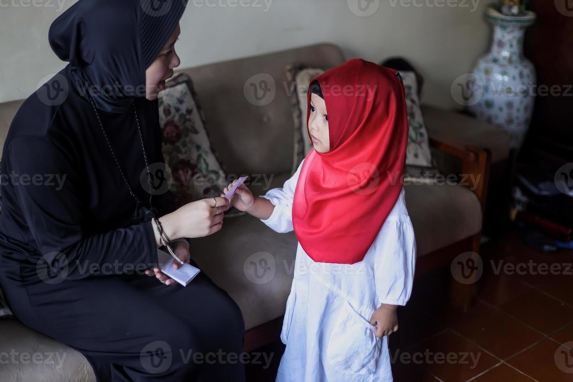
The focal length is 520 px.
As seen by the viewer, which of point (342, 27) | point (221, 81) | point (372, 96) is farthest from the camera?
point (342, 27)

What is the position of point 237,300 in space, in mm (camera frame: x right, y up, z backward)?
(-150, -333, -1597)

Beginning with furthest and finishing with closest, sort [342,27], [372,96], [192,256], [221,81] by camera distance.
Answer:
1. [342,27]
2. [221,81]
3. [192,256]
4. [372,96]

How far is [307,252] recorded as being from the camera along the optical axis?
149 cm

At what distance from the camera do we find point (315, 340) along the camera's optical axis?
4.88 ft

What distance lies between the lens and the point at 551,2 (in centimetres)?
309

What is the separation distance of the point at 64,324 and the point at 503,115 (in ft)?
8.64

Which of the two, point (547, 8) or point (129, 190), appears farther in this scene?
point (547, 8)

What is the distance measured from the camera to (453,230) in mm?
2072

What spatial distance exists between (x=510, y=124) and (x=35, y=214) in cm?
269

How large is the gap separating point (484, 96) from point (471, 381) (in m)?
1.82

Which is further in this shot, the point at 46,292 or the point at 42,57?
the point at 42,57

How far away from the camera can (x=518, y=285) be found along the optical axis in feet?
8.02

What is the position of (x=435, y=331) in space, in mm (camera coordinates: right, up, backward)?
(612, -577, -2158)

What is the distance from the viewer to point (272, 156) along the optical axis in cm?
226

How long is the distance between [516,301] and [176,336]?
5.42ft

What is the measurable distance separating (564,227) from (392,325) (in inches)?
64.0

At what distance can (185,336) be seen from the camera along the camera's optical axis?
1.32 m

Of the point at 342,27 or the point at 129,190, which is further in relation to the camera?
the point at 342,27

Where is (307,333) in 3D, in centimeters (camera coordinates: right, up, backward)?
(6, -41, -152)

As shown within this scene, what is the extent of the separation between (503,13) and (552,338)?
6.26 ft

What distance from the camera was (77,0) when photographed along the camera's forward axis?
77.1 inches

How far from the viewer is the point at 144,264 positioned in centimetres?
135
